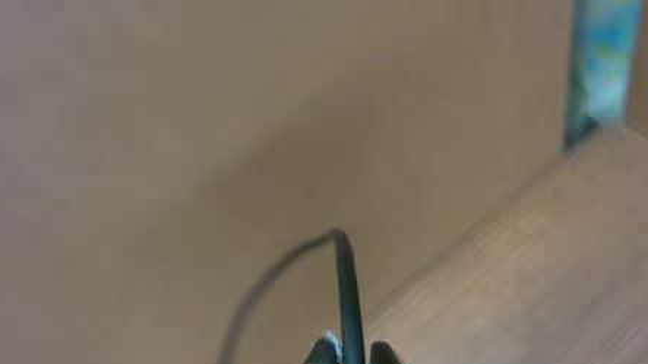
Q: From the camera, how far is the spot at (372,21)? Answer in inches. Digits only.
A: 10.7
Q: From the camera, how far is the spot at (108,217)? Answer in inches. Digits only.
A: 10.1
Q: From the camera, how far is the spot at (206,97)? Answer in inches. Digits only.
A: 9.8
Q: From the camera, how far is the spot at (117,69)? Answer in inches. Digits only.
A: 8.6
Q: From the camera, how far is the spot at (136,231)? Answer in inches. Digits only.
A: 10.6
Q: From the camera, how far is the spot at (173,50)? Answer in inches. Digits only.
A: 8.9
